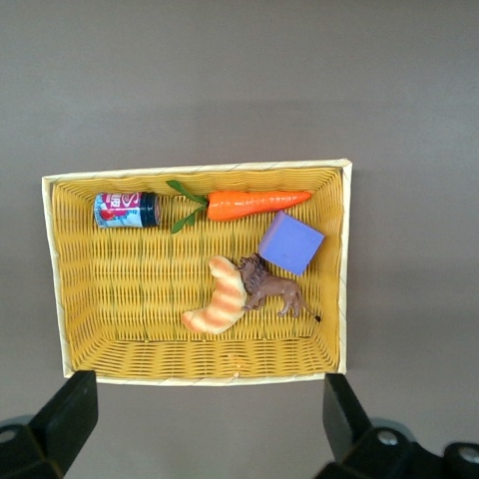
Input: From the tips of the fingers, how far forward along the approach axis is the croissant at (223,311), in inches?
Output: About 14.3 inches
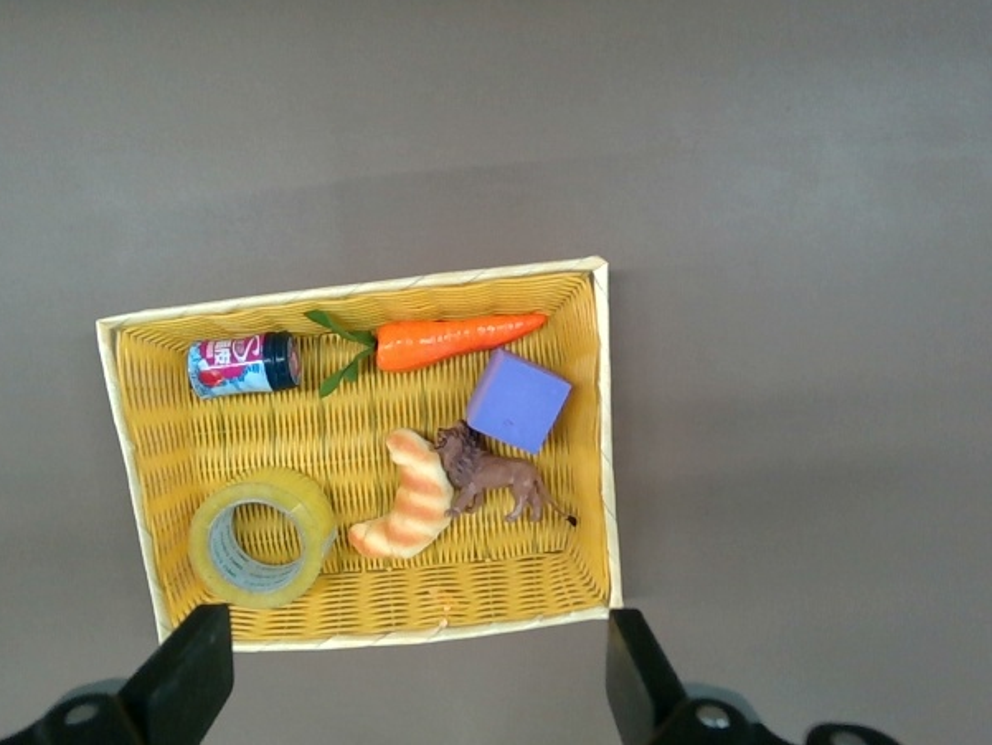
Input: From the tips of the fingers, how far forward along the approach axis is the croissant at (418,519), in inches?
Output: About 14.2 inches
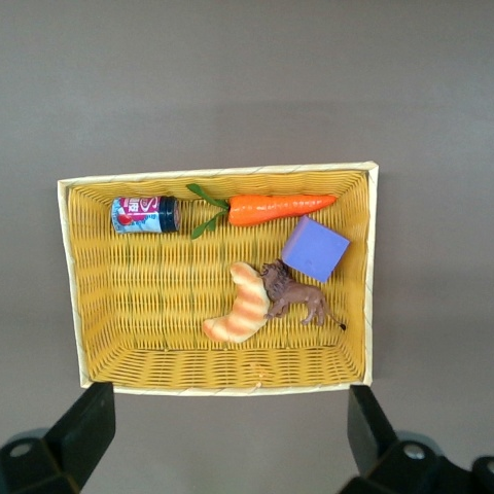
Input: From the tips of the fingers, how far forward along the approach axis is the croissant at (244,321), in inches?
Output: About 14.3 inches
